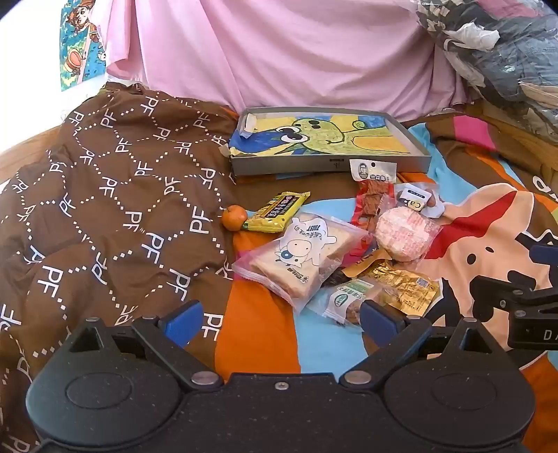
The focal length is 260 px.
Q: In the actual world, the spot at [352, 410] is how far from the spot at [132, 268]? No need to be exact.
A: 27 centimeters
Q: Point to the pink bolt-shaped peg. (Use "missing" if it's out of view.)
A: missing
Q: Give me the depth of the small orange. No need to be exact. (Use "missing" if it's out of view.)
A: 33 centimeters
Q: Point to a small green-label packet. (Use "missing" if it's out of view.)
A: [345, 299]
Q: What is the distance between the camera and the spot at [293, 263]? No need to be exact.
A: 27 centimeters
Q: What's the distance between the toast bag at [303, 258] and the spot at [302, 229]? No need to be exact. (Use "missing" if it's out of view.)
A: 4 centimeters
